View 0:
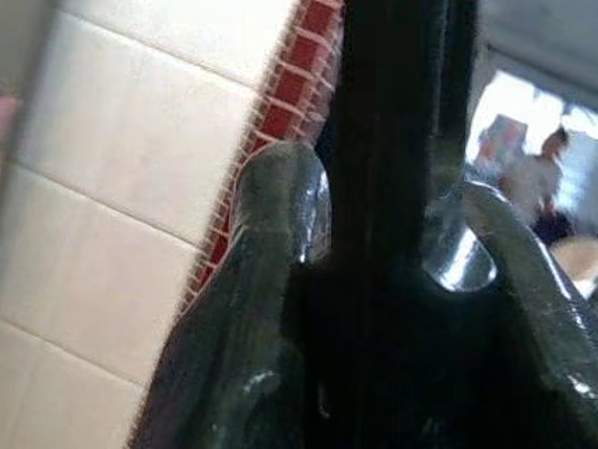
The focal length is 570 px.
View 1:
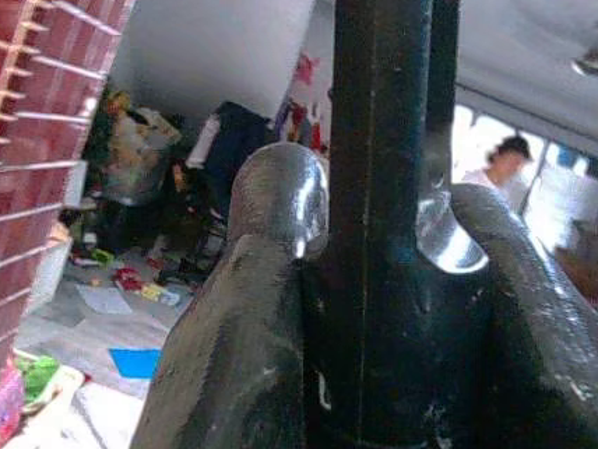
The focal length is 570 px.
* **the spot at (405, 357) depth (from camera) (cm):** 6
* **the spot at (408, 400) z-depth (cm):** 6
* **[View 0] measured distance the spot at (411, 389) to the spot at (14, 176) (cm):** 91
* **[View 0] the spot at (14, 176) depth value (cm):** 86
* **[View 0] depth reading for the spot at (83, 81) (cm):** 81
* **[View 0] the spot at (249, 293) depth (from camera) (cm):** 6
